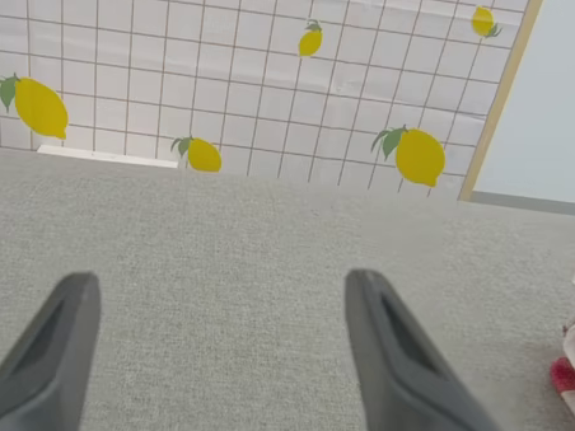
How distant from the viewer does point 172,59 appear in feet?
2.91

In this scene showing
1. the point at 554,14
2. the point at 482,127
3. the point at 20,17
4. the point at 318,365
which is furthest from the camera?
the point at 554,14

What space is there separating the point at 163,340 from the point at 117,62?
2.282 feet

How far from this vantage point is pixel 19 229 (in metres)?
0.33

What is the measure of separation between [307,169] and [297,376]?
0.72m

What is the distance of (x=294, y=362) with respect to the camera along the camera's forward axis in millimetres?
273

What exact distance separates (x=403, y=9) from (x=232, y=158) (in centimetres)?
31.7

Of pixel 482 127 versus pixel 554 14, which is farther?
pixel 554 14

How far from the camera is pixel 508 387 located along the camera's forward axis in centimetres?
28.9

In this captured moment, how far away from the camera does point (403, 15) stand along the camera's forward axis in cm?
89.1

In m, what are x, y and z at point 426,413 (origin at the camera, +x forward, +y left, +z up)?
(0.078, -0.017, -0.024)

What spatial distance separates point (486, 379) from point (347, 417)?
7.5 cm

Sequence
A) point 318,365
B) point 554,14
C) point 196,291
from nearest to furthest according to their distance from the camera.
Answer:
1. point 318,365
2. point 196,291
3. point 554,14

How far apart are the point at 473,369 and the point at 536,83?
93.9 cm

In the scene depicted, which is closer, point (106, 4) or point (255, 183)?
point (255, 183)

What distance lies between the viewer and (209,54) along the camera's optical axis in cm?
88.8

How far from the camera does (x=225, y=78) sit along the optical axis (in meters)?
0.91

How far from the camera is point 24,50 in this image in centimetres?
85.5

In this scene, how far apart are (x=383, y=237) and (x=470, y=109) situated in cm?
62.4

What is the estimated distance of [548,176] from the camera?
1.22m

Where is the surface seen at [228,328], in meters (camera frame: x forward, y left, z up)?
(0.285, 0.028, -0.052)

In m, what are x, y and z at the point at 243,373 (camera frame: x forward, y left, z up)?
(0.262, 0.019, -0.067)

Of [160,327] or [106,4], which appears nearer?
[160,327]
